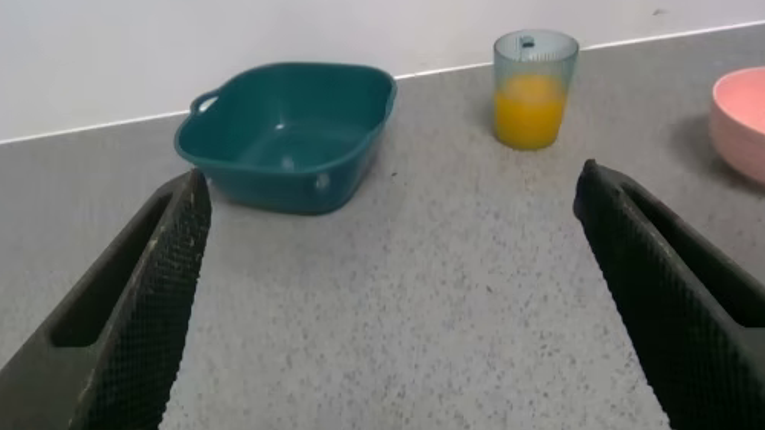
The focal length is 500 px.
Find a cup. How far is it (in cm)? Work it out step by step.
Pixel: (520, 45)
Opposite edges: (536, 29), (536, 149)
Size in the image = 149 − 29 = 120 px
Actual size ≈ 13.0 cm
Distance = focal length × actual size / size in the image = 500 × 13.0 / 120 = 54.2 cm
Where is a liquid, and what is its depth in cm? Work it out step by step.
Pixel: (530, 97)
Opposite edges: (496, 111), (562, 111)
Size in the image = 562 − 496 = 66 px
Actual size ≈ 6.7 cm
Distance = focal length × actual size / size in the image = 500 × 6.7 / 66 = 50.8 cm
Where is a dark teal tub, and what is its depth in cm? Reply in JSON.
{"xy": [282, 136], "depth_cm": 62.0}
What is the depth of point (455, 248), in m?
0.454
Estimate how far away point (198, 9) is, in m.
0.641
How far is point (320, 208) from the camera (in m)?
0.501
